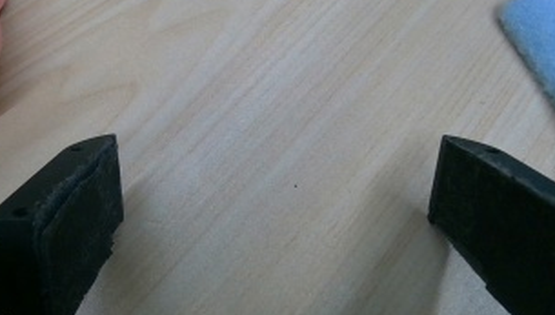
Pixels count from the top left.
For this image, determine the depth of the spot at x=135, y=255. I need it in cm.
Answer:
9.7 centimetres
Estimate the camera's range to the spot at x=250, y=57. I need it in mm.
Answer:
125 millimetres
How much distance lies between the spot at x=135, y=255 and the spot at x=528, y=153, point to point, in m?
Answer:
0.111 metres
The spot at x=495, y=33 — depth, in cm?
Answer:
13.6 centimetres
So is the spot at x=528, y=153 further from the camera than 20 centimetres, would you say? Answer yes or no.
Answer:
no
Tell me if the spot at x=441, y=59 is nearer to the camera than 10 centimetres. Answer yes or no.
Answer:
no
